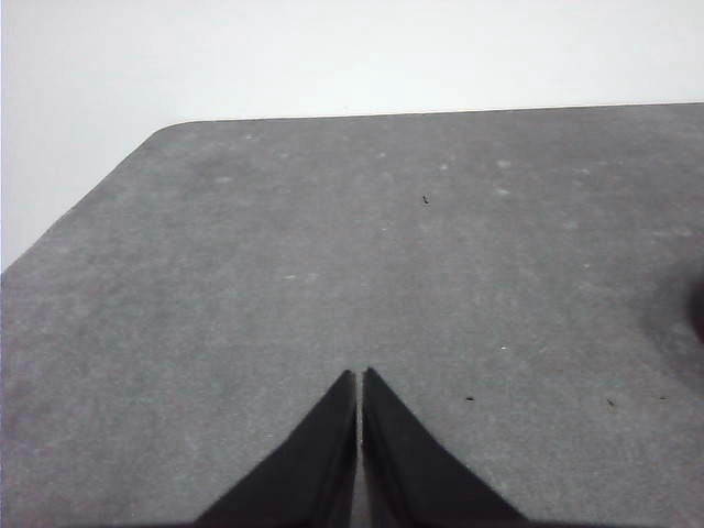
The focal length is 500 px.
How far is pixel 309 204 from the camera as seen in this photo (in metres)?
0.47

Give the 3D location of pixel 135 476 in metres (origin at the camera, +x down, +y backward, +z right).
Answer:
(0.099, -0.235, -0.105)

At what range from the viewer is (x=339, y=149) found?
59.8cm

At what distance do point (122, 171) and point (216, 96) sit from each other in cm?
18.0

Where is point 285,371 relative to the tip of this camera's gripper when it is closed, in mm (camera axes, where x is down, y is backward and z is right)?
(32, -167, -44)

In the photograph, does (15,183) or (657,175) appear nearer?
(657,175)

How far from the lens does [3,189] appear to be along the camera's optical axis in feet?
2.42

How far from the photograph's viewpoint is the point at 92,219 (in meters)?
0.46

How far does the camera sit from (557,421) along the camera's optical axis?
253 millimetres

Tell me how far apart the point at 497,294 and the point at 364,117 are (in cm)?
42.7

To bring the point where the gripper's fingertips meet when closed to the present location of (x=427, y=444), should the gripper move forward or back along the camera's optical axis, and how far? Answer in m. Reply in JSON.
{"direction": "back", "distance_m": 0.037}

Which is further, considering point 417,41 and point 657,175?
point 417,41

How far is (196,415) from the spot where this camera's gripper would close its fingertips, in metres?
0.17

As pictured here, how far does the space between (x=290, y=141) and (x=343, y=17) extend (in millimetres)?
167

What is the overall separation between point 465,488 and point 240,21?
0.67m

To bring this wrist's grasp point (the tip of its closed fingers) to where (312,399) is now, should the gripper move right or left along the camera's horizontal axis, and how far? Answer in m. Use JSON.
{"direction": "left", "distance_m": 0.027}

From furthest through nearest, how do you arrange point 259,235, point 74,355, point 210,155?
point 210,155 > point 259,235 > point 74,355

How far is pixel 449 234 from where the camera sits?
41.6cm

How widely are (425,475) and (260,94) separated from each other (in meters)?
0.67

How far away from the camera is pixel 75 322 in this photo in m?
0.33

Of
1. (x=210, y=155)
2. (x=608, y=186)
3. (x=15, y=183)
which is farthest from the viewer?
(x=15, y=183)

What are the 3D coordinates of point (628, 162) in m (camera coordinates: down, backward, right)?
(-0.108, -0.527, 0.282)

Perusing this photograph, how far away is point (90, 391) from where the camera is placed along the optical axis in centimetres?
28.2

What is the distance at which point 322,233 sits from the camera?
42.5 centimetres

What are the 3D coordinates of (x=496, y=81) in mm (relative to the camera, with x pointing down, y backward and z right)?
(-243, -666, 181)

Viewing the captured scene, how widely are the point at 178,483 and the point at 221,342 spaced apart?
9.6 centimetres

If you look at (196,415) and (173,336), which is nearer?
(196,415)
